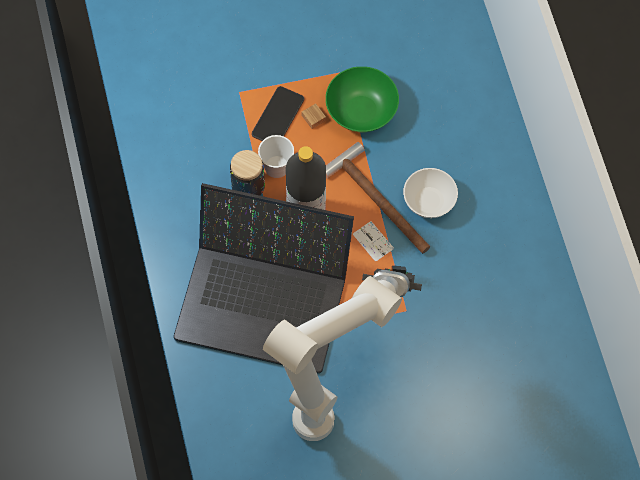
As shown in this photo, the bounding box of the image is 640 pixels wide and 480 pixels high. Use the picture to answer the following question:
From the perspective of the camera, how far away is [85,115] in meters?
4.747

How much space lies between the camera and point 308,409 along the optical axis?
137.93 inches

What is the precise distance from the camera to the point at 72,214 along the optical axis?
4.626m

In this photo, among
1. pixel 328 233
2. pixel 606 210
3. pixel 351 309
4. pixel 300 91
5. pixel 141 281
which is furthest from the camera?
pixel 141 281

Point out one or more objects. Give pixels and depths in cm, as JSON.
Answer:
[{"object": "block", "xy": [313, 116], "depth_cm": 394.6}, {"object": "bottle", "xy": [306, 179], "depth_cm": 362.8}]

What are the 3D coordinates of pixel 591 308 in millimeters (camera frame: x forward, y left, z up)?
(3739, -601, -152)

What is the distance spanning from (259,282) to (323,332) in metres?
0.695

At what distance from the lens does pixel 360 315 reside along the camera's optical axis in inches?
125.84

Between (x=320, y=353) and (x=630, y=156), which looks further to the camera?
(x=630, y=156)

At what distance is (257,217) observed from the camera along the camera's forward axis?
3.703m

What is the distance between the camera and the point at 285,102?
3.977 metres

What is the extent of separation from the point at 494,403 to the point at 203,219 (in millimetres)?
758

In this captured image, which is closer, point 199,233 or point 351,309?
point 351,309

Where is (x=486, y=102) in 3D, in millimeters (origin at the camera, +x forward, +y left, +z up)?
(3988, -393, 324)

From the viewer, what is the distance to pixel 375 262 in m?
3.824

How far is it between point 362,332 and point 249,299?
263 mm

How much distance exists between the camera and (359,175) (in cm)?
388.2

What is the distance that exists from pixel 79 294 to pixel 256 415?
102.0cm
